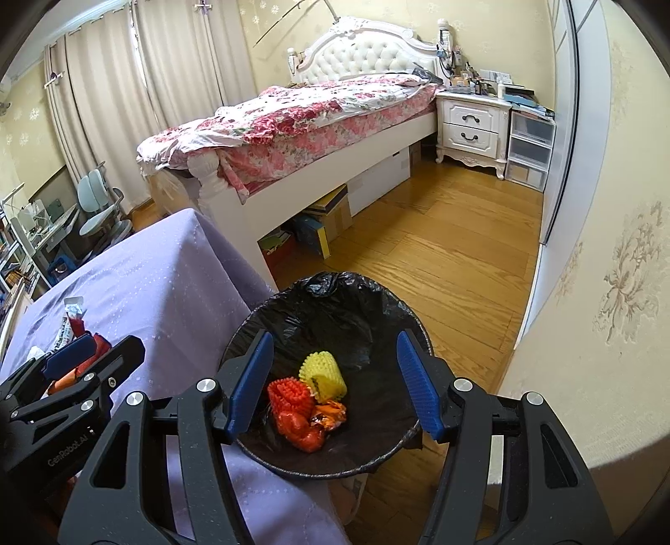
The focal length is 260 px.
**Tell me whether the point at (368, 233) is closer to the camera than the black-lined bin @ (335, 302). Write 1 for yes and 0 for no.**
0

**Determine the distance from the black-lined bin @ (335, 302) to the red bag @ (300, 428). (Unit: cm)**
The distance is about 18.0 cm.

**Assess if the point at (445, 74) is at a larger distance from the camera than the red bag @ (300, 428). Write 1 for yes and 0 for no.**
1

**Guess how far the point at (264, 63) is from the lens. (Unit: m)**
It's 2.511 m away.

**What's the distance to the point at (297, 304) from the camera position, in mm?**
It's roughly 372 mm from the lens.

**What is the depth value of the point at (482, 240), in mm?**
1059 mm, roughly.

